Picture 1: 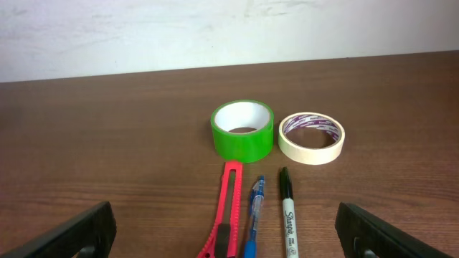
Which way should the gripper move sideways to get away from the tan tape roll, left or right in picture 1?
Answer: left
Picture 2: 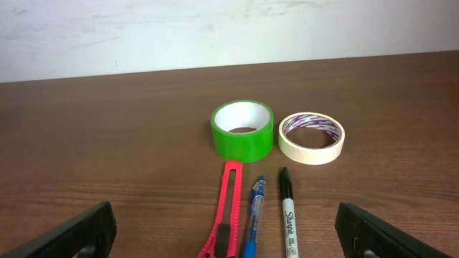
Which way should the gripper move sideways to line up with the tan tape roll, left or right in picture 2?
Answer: right
